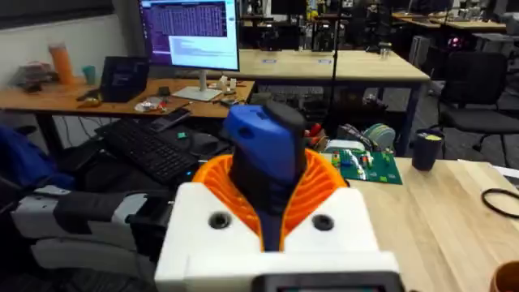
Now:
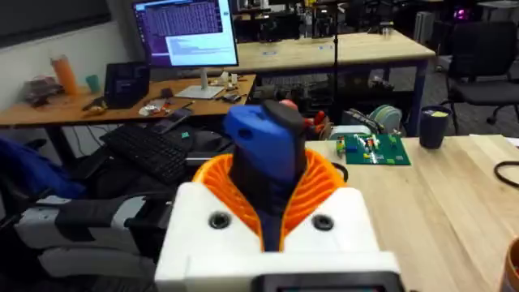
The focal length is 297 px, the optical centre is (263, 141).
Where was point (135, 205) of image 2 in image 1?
[137, 202]
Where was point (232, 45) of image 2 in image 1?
[234, 50]
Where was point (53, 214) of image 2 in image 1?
[51, 204]
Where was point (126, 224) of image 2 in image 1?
[127, 220]
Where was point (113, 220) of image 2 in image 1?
[114, 215]
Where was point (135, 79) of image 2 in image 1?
[133, 74]
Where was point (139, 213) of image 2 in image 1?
[141, 210]
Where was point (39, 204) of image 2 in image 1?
[37, 193]
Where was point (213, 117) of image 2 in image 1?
[211, 119]
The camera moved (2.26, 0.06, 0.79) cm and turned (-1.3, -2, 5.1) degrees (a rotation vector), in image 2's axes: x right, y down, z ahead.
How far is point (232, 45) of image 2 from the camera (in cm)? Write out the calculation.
In image 1: (234, 50)
Lens distortion: small
Without the rotation = (234, 50) rotated by (1.3, 2, -5.1) degrees = (236, 45)
Parallax in x = 236 - 232 = 4 px, too small to triangulate
Depth by eye ≈ 152.0 cm
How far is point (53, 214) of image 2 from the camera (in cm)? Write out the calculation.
In image 1: (51, 204)
Lens distortion: small
Without the rotation = (51, 204) rotated by (1.3, 2, -5.1) degrees = (73, 213)
Parallax in x = 73 - 53 = 20 px
Pixels from centre = 73 - 263 = -190 px
Depth = (focal length * move right - pixels from centre * move ahead) / parallax = (297 * 2.26 - (-190) * 0.79) / 20 = (671.22 - (-150.1)) / 20 = 821.32 / 20 = 41.1 cm
